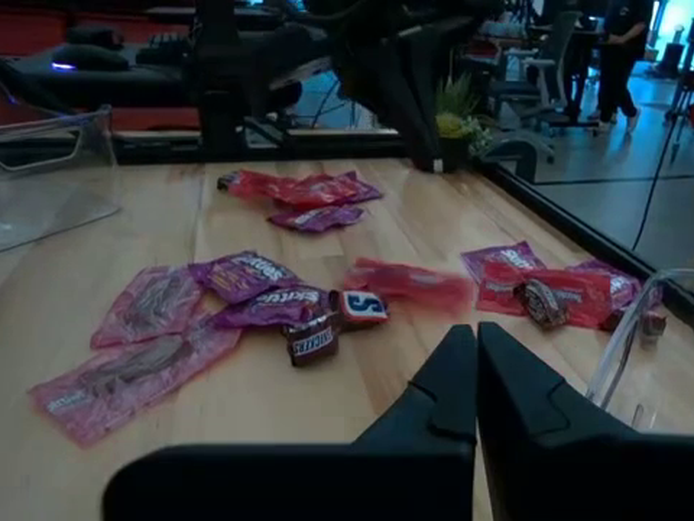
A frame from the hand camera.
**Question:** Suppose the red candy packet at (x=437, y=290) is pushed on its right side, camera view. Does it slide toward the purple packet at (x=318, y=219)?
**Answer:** Yes

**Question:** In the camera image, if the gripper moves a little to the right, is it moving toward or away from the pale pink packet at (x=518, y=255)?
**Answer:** Toward

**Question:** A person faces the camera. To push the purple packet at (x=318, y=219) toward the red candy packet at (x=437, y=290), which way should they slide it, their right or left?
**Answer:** Left

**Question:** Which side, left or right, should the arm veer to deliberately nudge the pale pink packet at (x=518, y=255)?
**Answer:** Right

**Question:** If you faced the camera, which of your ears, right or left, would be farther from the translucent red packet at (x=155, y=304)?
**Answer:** Left

